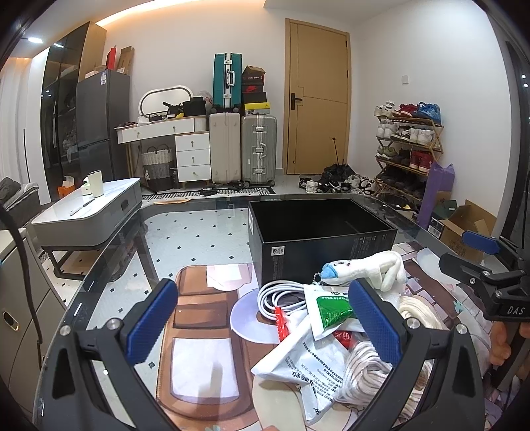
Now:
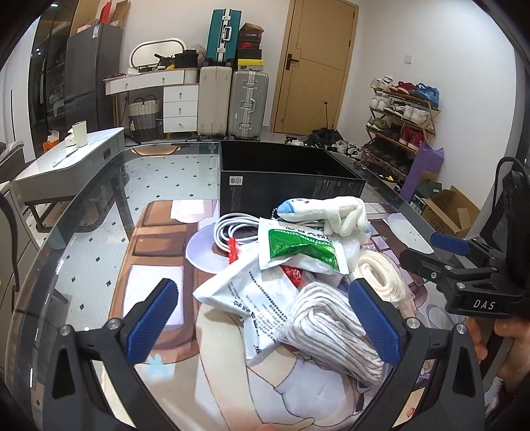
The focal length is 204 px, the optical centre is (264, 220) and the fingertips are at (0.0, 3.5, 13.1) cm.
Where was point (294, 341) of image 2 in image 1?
[351, 399]
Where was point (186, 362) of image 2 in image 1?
[246, 429]
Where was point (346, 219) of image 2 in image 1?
[386, 275]
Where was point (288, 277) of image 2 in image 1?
[338, 341]
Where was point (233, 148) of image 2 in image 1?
[264, 210]
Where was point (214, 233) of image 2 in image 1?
[258, 303]
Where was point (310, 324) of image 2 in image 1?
[367, 383]
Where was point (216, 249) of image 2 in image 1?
[261, 318]
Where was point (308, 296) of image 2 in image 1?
[361, 357]
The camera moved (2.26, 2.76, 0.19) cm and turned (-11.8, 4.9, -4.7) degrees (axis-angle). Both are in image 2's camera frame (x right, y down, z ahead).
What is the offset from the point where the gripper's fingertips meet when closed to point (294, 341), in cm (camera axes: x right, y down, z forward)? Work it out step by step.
In image 1: (351, 399)
Lens distortion: too large to triangulate
Depth by eye ~ 12.0 cm
Right of the camera ~ 2.1 cm
Down from the camera ~ 8.2 cm
From the fingertips = (right, down, depth) - fingertips = (2.1, 8.2, 12.0) - (0.0, 3.5, 13.1) = (2.1, 4.7, -1.1) cm
Would closing now pinch that exact spot? no
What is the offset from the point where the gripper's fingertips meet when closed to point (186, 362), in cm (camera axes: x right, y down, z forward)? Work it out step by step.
In image 1: (246, 429)
Lens distortion: too large to triangulate
Depth by eye ~ 11.1 cm
Right of the camera ~ -5.5 cm
Down from the camera ~ 10.1 cm
From the fingertips = (right, down, depth) - fingertips = (-5.5, 10.1, 11.1) - (0.0, 3.5, 13.1) = (-5.5, 6.6, -2.0) cm
Would closing now pinch that exact spot? no
